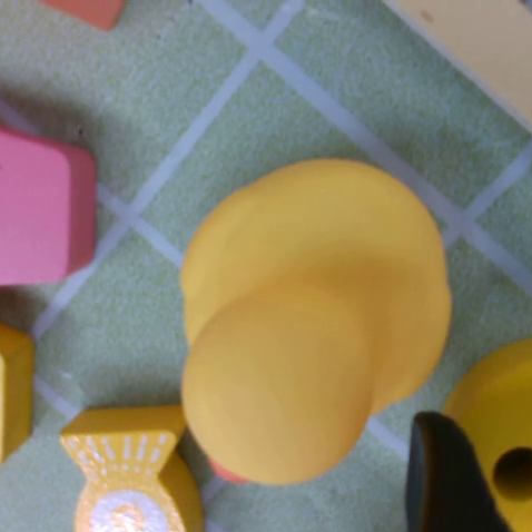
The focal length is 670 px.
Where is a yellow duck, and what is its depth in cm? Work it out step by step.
Pixel: (317, 303)
Edge pixels: (315, 160), (318, 475)
Apparent span = sqrt((318 - 315)**2 + (475 - 160)**2) = 315 px
Real span ~ 5.2 cm
Distance from the camera = focal length * real span / apparent span = 670 * 5.2 / 315 = 11.1 cm
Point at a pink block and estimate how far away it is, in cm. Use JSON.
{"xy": [3, 199], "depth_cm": 12.1}
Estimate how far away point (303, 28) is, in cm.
12.2
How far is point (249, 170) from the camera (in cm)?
12.9
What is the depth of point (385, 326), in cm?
11.2
